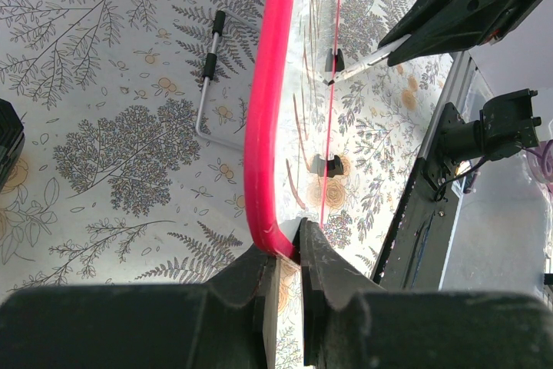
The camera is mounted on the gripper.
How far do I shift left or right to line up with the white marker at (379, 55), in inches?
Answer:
2.9 inches right
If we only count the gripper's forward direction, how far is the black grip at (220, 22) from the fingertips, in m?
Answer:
~0.275 metres
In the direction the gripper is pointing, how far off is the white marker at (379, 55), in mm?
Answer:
~192 millimetres
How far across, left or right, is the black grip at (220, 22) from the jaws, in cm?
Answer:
8.0 centimetres left
